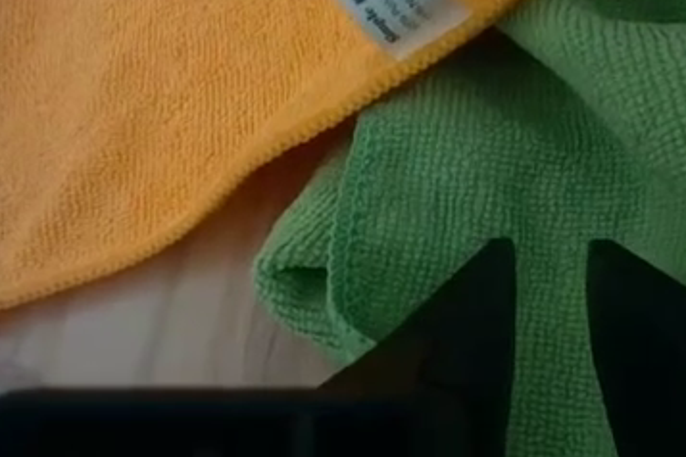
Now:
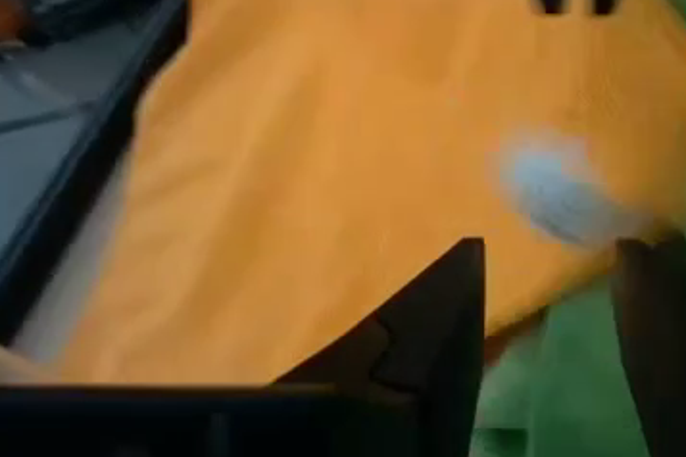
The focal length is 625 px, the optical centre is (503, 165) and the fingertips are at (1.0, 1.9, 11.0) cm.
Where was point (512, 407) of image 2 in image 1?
[307, 243]
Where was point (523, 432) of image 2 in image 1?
[323, 271]
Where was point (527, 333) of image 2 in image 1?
[333, 163]
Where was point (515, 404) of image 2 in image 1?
[312, 239]
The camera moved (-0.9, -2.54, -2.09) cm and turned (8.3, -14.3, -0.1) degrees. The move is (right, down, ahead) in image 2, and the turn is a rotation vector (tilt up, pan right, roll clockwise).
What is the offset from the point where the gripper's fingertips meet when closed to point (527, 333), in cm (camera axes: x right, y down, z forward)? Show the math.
Match in image 1: (333, 163)
Lens distortion: small
Without the rotation = (333, 163) rotated by (-8.3, 14.3, 0.1) degrees = (492, 253)
Disparity in y = 253 - 333 = -80 px
Pixels from centre = 253 - 165 = 88 px
Depth = (focal length * move down - pixels from centre * move ahead) / disparity = (625 * (-2.54) - 88 * (-2.09)) / (-80) = (-1587.5 - (-183.92)) / (-80) = -1403.58 / (-80) = 17.5 cm
Right of the camera = (x - centre x) * depth / focal length = (527 - 503) * 17.5 / 625 = 0.7 cm
Down from the camera = (y - centre y) * depth / focal length = (333 - 165) * 17.5 / 625 = 4.7 cm
Offset = (right, down, depth) - fingertips = (0.7, 4.7, 17.5) - (1.0, 1.9, 11.0) = (-0.3, 2.8, 6.5) cm
Would closing now pinch that exact spot? no
